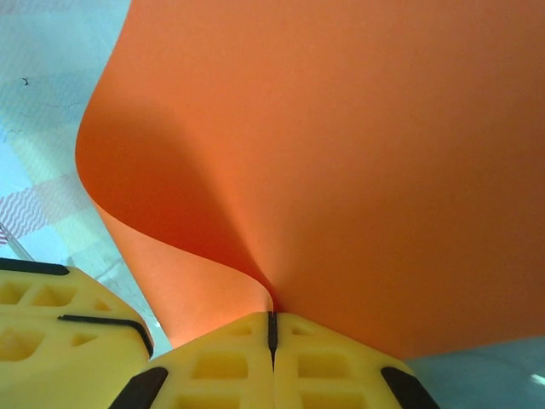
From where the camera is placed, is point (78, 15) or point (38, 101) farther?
point (38, 101)

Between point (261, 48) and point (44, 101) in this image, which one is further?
point (44, 101)

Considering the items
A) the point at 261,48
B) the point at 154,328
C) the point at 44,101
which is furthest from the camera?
the point at 154,328

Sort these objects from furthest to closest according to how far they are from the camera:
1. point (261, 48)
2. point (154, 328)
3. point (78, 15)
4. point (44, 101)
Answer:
point (154, 328), point (44, 101), point (78, 15), point (261, 48)

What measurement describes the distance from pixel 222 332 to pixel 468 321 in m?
0.05

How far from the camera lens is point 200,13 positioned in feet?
0.20

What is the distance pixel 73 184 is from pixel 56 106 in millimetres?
47

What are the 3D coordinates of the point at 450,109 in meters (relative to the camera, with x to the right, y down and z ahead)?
(0.024, -0.013, 0.044)

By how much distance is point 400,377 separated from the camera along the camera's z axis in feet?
0.20

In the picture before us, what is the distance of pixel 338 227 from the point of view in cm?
6.3

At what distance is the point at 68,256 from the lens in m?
0.25

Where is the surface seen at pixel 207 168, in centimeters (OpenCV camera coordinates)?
(-1.4, -0.9, 7.9)

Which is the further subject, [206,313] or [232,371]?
[206,313]

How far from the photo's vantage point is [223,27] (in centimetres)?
6.0

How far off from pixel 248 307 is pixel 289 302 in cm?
1.6

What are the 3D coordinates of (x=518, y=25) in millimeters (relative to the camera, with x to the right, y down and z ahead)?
(27, -19, 36)

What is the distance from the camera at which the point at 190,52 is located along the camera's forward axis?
0.07 m

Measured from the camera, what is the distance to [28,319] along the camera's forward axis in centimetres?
9.1

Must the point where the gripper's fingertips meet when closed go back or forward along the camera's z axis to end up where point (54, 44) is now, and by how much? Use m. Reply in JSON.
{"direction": "forward", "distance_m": 0.018}

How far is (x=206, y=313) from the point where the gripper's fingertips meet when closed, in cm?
2.3

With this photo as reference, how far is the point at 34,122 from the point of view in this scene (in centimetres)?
16.5

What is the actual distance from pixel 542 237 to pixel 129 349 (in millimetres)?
97

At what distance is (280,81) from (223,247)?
46 mm

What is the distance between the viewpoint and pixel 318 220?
6.5cm

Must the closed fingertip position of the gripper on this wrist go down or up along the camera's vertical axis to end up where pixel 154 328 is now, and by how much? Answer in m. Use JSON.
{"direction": "down", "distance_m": 0.035}

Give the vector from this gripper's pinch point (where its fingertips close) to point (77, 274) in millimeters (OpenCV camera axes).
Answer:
(-66, -12, 19)
